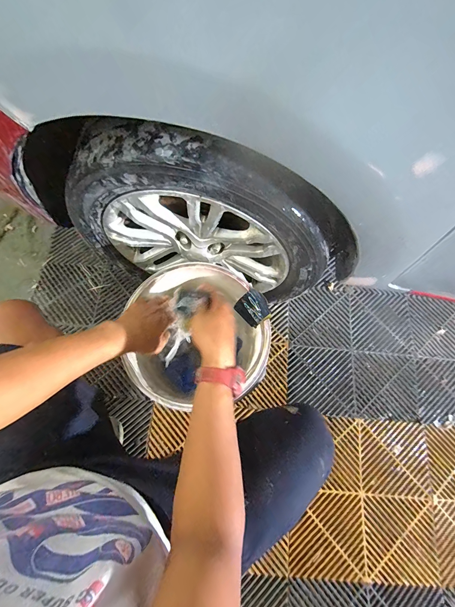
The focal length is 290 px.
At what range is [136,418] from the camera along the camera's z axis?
806 mm

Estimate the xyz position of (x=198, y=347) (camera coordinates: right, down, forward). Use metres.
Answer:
(-0.045, 0.068, 0.451)

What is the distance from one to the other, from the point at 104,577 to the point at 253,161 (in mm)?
468

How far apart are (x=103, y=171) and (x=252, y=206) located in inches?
9.17

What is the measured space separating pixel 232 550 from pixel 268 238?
0.45 meters

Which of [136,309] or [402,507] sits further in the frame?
[402,507]

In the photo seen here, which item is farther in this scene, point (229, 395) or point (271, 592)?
point (271, 592)

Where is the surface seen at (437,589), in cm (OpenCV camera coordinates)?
(54.2, 73.4, 71.6)

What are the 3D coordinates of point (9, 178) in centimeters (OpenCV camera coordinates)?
(-36.4, -21.0, 49.4)

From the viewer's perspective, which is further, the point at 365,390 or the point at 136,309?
the point at 365,390

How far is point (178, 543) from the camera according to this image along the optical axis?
0.32 m

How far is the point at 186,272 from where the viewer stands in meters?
0.63

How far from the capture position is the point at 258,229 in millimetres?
520

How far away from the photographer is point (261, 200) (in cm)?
43.2

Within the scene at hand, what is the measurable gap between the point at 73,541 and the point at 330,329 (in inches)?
31.89

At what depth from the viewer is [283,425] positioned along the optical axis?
52.4 cm

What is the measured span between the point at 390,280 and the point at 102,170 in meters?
0.57

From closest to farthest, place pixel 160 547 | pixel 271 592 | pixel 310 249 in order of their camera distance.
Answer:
pixel 160 547, pixel 310 249, pixel 271 592

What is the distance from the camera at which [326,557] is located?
72.8cm

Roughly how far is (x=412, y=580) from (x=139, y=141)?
1.16 m

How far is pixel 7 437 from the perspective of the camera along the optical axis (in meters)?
0.47

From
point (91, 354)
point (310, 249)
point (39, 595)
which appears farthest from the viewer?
point (310, 249)

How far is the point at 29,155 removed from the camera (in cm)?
78.5
